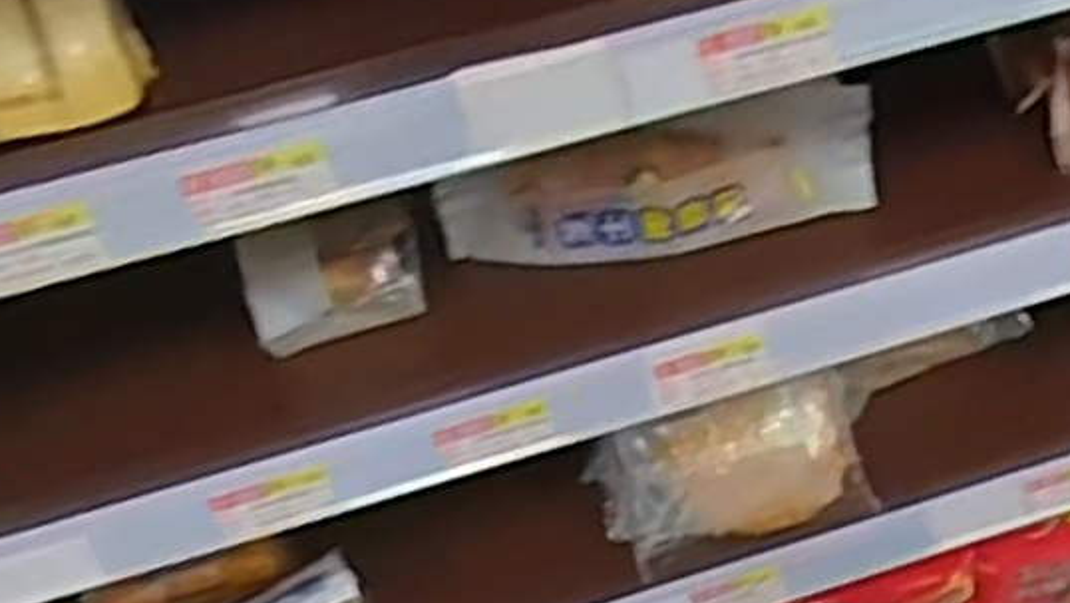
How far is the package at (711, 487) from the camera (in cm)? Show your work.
Endpoints: (593, 485), (863, 404)
True span ≈ 18.8 cm
Apparent span = √((863 - 593)² + (485 - 404)²) = 282 px
Focal length ≈ 1440 px
Distance from the camera = focal length · true span / apparent span = 1440 · 18.8 / 282 = 96.0 cm
